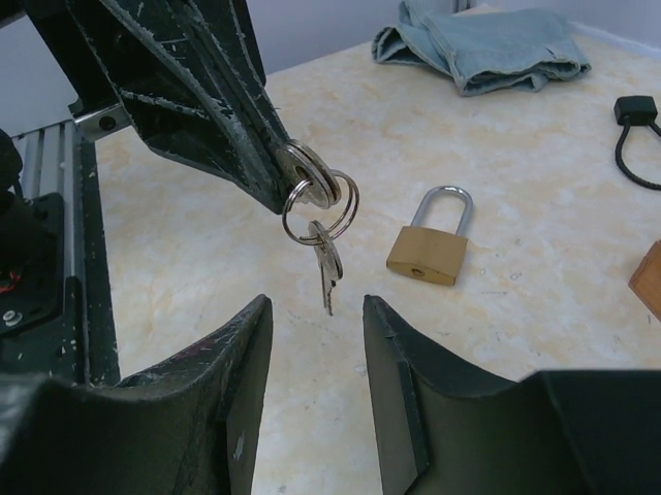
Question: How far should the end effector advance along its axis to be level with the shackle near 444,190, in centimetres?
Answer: Looks like 22 centimetres.

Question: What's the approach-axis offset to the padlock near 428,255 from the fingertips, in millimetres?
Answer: Close to 125 millimetres.

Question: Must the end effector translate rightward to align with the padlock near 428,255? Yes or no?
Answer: Yes.

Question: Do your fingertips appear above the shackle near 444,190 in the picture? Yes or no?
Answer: No.

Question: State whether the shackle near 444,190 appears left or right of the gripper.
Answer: Should be right.

